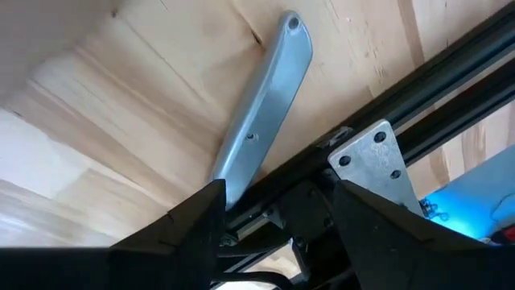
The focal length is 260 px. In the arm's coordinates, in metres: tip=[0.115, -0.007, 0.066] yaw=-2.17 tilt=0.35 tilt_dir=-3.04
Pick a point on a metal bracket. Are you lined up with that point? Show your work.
Metal bracket: pixel (366, 157)
Spot straight below the gripper: (245, 106)
Offset right in the picture ≈ 0.091 m
Offset up in the picture ≈ -0.047 m
Picture right, in the arm's axes = (cos(yaw), sin(yaw)) = (cos(-2.17), sin(-2.17)) = (-0.564, -0.826)
Picture up, in the arm's axes = (-sin(yaw), cos(yaw)) = (0.826, -0.564)
Move = offset right · picture right + offset up · picture up = 0.091 · (-0.564, -0.826) + (-0.047) · (0.826, -0.564) = (-0.090, -0.049) m
Goal = tip + move = (0.115, -0.007) + (-0.090, -0.049) = (0.025, -0.056) m
Distance to move = √((-0.090)² + (-0.049)²) = 0.102 m
Lined up (within 0.02 m)? 0.102 ≥ 0.02, so no
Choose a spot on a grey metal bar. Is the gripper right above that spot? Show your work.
Grey metal bar: pixel (265, 121)
Spot straight below the gripper: (245, 106)
Offset right in the picture ≈ 0.014 m
Offset up in the picture ≈ -0.011 m
Picture right, in the arm's axes = (cos(yaw), sin(yaw)) = (cos(-2.17), sin(-2.17)) = (-0.564, -0.826)
Picture up, in the arm's axes = (-sin(yaw), cos(yaw)) = (0.826, -0.564)
Move = offset right · picture right + offset up · picture up = 0.014 · (-0.564, -0.826) + (-0.011) · (0.826, -0.564) = (-0.017, -0.005) m
Goal = tip + move = (0.115, -0.007) + (-0.017, -0.005) = (0.098, -0.012) m
Distance to move = √((-0.017)² + (-0.005)²) = 0.018 m
Lined up (within 0.02 m)? 0.018 < 0.02, so yes
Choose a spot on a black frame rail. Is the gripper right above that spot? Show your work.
Black frame rail: pixel (451, 105)
Spot straight below the gripper: (245, 106)
Offset right in the picture ≈ 0.173 m
Offset up in the picture ≈ -0.019 m
Picture right, in the arm's axes = (cos(yaw), sin(yaw)) = (cos(-2.17), sin(-2.17)) = (-0.564, -0.826)
Picture up, in the arm's axes = (-sin(yaw), cos(yaw)) = (0.826, -0.564)
Move = offset right · picture right + offset up · picture up = 0.173 · (-0.564, -0.826) + (-0.019) · (0.826, -0.564) = (-0.113, -0.132) m
Goal = tip + move = (0.115, -0.007) + (-0.113, -0.132) = (0.002, -0.139) m
Distance to move = √((-0.113)² + (-0.132)²) = 0.174 m
Lined up (within 0.02 m)? 0.174 ≥ 0.02, so no
